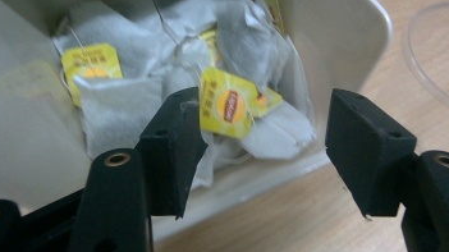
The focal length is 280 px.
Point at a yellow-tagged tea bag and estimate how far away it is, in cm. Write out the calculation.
Position in the image: (88, 62)
Edge pixels: (67, 79), (119, 66)
Apparent span = sqrt((119 - 67)**2 + (79 - 66)**2) = 54 px
True span ~ 2.7 cm
Depth = focal length * true span / apparent span = 280 * 2.7 / 54 = 14.0 cm
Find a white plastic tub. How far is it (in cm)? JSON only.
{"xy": [322, 28], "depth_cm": 13.4}
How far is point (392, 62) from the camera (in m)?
0.242
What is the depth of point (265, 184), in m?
0.186
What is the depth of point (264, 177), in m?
0.187
